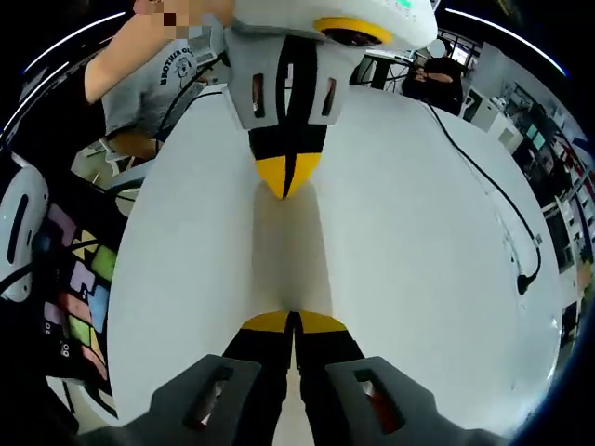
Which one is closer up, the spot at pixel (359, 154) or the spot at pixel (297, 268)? the spot at pixel (297, 268)
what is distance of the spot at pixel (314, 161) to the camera 0.142 meters
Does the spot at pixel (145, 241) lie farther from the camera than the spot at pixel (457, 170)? no
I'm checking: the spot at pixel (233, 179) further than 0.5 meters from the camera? no
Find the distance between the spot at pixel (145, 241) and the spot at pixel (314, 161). 0.193 meters
